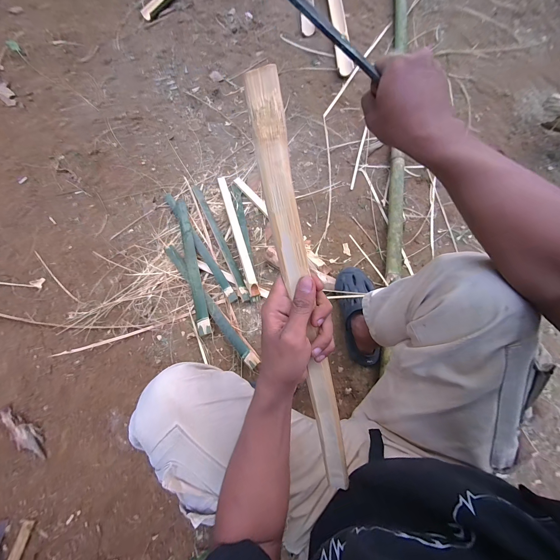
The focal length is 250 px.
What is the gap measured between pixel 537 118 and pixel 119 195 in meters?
1.724

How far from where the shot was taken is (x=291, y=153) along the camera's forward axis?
1.022m

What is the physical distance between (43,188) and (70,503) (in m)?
1.013

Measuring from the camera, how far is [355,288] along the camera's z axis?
0.719m

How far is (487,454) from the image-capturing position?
1.111 ft

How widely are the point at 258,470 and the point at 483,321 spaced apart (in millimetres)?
302

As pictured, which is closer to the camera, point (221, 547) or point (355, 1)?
point (221, 547)

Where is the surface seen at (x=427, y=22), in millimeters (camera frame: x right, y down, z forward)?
(777, -1358, 1319)

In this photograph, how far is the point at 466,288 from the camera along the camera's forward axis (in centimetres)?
29.4

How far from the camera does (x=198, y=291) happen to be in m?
0.770

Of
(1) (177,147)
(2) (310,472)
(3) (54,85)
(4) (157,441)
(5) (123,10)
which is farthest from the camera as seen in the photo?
(5) (123,10)

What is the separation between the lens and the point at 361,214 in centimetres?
92.3

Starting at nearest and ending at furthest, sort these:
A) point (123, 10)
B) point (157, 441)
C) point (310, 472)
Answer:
point (157, 441)
point (310, 472)
point (123, 10)

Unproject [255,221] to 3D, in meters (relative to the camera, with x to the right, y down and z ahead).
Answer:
(-0.089, -0.216, 0.914)

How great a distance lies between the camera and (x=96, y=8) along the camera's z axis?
1.275 metres

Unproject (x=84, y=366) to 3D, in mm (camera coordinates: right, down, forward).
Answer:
(-563, 248, 720)

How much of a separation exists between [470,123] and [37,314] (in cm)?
181.1

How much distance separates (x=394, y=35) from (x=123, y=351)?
182.7cm

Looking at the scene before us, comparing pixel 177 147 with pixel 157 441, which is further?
pixel 177 147

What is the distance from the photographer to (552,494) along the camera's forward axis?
636 millimetres

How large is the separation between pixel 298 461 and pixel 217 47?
1.659 metres

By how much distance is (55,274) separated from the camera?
0.811m

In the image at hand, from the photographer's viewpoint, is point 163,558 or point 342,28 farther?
point 342,28
